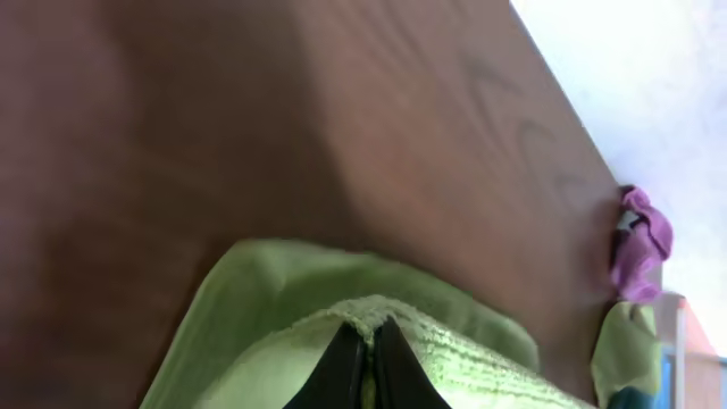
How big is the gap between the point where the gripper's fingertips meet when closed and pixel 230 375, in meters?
0.070

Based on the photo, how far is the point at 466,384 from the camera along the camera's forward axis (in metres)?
0.199

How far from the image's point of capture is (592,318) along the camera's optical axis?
47.7 cm

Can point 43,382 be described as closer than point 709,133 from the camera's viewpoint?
Yes

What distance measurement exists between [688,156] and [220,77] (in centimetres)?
62.2

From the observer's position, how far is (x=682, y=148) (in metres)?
0.494

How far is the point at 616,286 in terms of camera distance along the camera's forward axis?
544mm

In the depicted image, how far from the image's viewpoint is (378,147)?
0.208m

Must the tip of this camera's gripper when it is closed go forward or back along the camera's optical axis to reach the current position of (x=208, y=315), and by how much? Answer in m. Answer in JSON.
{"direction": "forward", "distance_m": 0.042}

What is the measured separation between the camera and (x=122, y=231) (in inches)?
4.77

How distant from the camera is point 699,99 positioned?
413mm

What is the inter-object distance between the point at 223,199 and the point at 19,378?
7.8 cm

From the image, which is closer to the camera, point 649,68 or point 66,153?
point 66,153

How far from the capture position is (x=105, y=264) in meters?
0.118

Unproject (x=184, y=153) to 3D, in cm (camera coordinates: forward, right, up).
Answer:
(13.6, -6.7, 1.9)

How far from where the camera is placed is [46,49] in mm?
109

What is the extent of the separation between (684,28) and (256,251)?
43.3cm

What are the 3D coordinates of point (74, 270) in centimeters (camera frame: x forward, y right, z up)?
(11.2, -9.0, -2.0)

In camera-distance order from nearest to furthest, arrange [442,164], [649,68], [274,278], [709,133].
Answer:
[274,278] < [442,164] < [649,68] < [709,133]

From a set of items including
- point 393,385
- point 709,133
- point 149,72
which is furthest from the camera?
point 709,133

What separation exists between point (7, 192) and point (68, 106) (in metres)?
0.030

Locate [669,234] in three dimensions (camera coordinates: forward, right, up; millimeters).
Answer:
(547, 455, -44)

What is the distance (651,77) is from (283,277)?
17.83 inches

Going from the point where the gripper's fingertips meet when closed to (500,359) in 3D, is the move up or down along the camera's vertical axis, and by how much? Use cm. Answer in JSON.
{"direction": "down", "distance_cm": 5.6}

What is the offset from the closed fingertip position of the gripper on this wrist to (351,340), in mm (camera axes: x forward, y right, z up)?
(-17, -2, 5)

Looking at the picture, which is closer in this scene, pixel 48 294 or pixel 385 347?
pixel 385 347

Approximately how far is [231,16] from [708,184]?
0.712 meters
